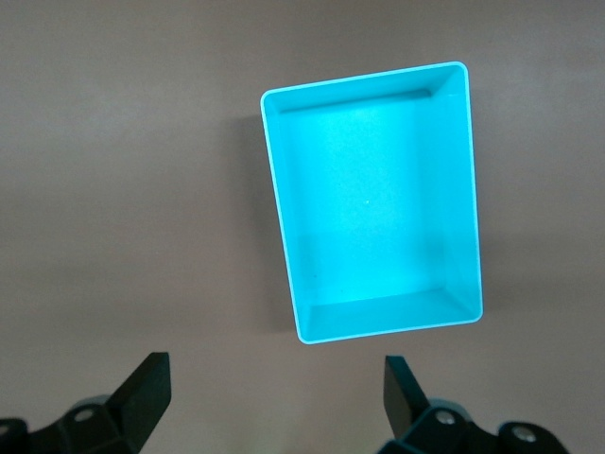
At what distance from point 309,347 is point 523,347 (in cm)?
34.1

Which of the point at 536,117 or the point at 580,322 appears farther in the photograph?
the point at 580,322

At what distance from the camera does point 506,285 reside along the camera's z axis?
562mm

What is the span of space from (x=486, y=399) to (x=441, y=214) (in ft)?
1.061

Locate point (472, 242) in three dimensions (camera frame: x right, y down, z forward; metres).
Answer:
(0.209, 0.018, 0.456)

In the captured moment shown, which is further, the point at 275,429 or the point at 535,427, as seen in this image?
the point at 275,429

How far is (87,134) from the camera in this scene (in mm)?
528

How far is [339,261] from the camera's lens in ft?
1.838

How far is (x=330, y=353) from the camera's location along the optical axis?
1.916 feet

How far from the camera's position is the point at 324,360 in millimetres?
586

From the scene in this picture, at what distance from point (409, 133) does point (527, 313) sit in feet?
1.106

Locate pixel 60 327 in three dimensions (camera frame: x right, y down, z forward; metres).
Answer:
(-0.391, 0.159, 0.581)

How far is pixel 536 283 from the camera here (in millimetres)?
560

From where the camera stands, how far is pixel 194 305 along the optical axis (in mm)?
572

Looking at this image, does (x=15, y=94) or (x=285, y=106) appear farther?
(x=15, y=94)

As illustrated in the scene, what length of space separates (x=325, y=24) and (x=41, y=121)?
431 millimetres

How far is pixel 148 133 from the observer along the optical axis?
0.527 metres
